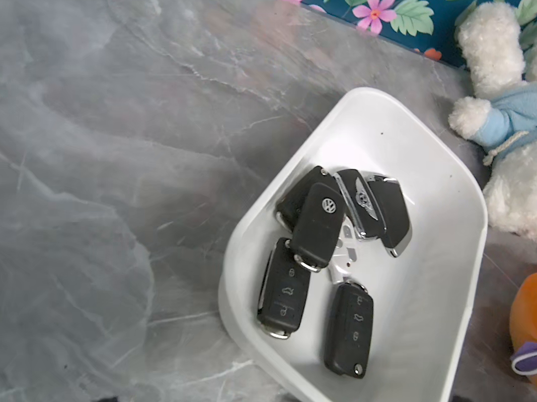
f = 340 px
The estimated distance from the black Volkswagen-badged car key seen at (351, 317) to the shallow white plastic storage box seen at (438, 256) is 11.2 cm.
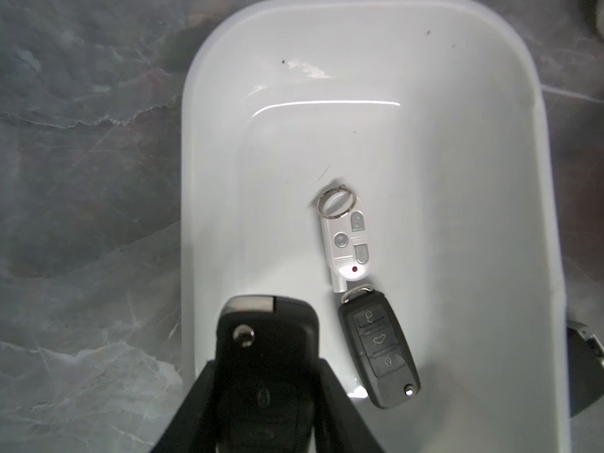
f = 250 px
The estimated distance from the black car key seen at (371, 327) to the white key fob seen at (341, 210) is 7.2 cm.
